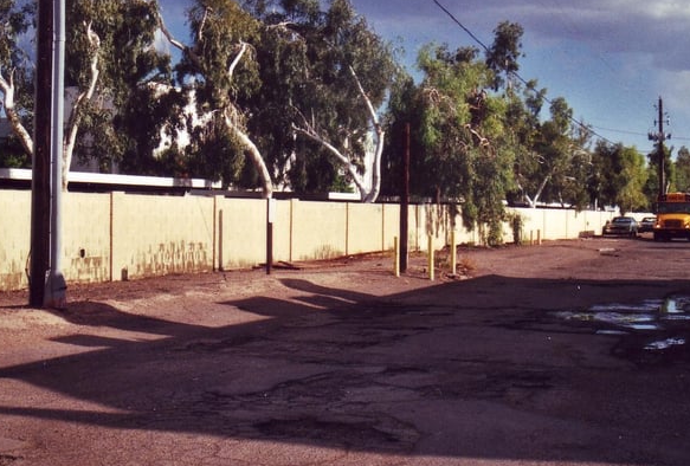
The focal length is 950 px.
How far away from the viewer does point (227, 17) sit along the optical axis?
37.7 metres

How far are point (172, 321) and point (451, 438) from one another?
1004 centimetres

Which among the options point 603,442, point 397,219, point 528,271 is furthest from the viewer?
point 397,219

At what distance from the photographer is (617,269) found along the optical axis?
109 feet

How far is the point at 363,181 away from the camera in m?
50.4

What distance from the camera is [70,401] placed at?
924 centimetres

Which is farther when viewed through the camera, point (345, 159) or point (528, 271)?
point (345, 159)

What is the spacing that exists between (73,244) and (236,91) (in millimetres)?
19337

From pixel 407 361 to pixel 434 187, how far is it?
32991 mm

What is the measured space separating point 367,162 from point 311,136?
10035 millimetres

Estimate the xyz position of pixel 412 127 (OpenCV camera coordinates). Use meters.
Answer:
(3.07, -4.82, 43.45)

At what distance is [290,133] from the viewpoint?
45.1m

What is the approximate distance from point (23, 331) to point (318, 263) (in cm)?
1744

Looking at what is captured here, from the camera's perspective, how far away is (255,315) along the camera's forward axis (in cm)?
1846

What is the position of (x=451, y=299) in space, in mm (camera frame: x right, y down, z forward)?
(2398, 1509, 21427)

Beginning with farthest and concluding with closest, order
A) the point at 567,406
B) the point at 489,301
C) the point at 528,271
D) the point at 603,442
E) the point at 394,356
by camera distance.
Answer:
the point at 528,271, the point at 489,301, the point at 394,356, the point at 567,406, the point at 603,442

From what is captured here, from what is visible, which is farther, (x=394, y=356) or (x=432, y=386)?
(x=394, y=356)

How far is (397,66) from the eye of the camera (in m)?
44.3

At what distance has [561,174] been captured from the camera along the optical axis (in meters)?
70.8

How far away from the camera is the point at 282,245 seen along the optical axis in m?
30.1

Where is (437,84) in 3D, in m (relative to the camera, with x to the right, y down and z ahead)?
(4.17, -6.73, 43.30)

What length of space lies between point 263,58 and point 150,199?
834 inches
